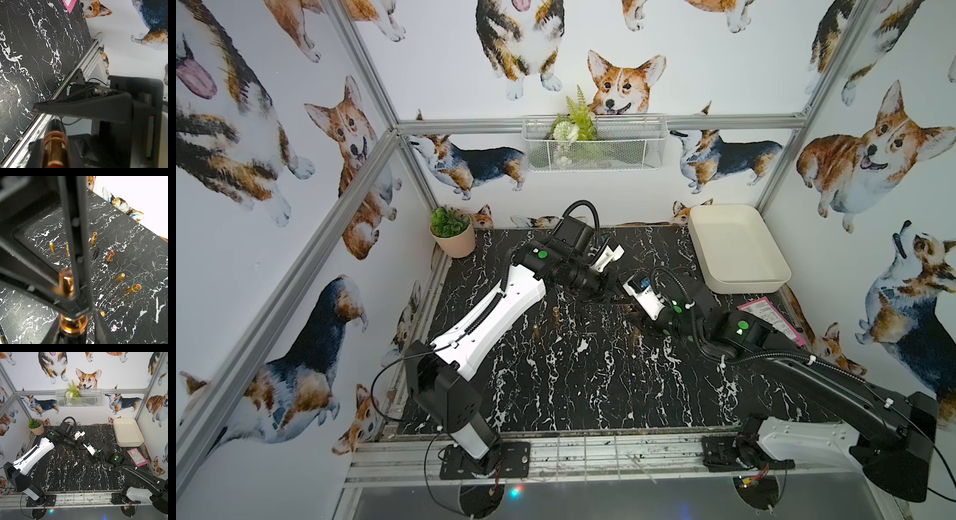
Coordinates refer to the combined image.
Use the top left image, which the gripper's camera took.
Depth of the surface at (37, 46) minus depth of the surface at (13, 3)? Report lengths in inches. No need to be exact. approximately 3 inches
How much further away from here is the surface at (127, 35) than the copper lipstick at (55, 165)? Report lengths in inches. No need to be exact. approximately 22 inches
How far does the surface at (72, 20) lie from the point of view of this shot? Report lengths in inches. No need to be exact. approximately 21 inches
Is the surface at (38, 41) nearer than 13 inches to the camera or not? no
